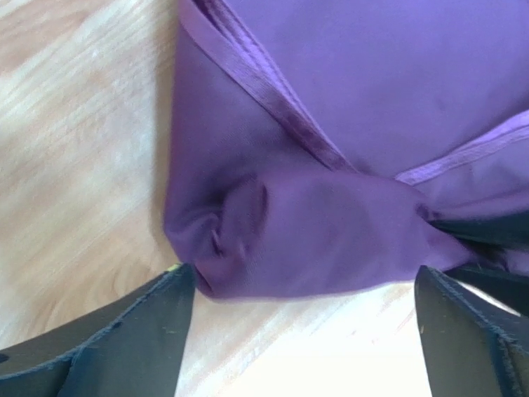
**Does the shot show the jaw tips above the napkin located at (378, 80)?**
no

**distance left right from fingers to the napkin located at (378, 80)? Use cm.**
3.4 right

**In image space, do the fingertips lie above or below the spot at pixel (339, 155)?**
below

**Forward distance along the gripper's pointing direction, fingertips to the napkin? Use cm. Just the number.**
11.0

